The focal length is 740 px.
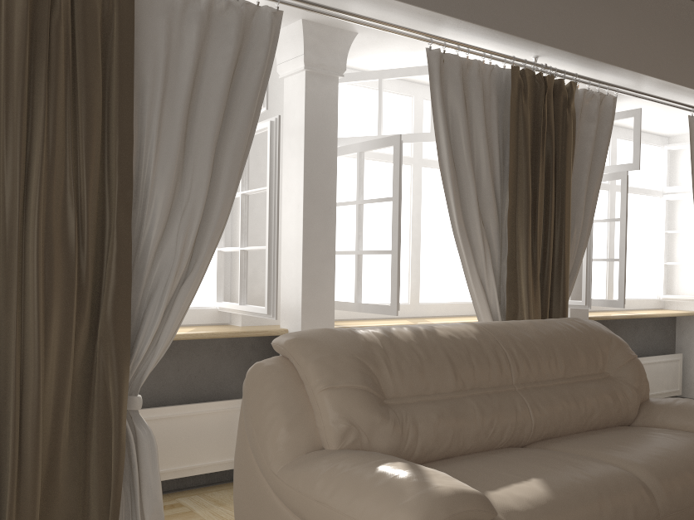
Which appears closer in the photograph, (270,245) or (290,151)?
(270,245)

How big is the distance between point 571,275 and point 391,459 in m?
2.56

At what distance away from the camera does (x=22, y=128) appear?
2456mm

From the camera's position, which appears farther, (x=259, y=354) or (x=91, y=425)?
(x=259, y=354)

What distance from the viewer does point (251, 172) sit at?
3.88 metres

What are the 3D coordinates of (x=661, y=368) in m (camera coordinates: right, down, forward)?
(2.57, 0.89, 5.99)

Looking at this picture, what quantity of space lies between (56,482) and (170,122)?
54.3 inches

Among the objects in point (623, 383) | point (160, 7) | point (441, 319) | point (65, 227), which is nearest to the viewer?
point (65, 227)

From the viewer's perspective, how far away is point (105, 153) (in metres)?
2.69

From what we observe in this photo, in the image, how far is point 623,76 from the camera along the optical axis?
4.47m

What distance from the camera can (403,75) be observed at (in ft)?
13.4

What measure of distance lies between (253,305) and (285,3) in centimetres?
136

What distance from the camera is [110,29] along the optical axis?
105 inches

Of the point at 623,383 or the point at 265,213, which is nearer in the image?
the point at 623,383

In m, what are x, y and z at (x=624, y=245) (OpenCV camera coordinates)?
(1.85, -0.09, 4.89)

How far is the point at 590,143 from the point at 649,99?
710 mm

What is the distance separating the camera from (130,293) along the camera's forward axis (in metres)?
2.68

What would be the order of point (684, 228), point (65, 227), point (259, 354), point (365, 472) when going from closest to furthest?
1. point (365, 472)
2. point (65, 227)
3. point (259, 354)
4. point (684, 228)

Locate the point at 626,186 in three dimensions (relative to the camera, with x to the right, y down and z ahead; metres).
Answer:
(1.85, -0.49, 4.89)

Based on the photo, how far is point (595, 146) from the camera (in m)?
4.48

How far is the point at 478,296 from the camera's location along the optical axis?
12.7 ft

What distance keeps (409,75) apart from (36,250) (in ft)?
7.64

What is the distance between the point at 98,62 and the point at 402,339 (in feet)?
4.80
